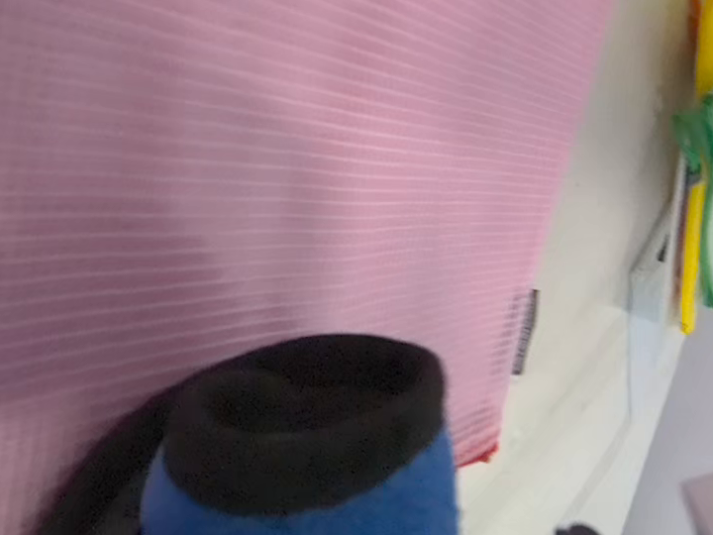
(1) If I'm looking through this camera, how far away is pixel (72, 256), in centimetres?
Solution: 11.5 cm
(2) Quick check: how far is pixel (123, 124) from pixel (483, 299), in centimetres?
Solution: 16.0 cm
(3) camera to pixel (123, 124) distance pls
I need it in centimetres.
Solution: 11.3 cm
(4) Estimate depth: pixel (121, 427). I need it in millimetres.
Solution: 137 mm
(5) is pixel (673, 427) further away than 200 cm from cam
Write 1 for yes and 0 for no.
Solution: 0
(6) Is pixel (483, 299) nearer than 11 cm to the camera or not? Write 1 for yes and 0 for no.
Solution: 0
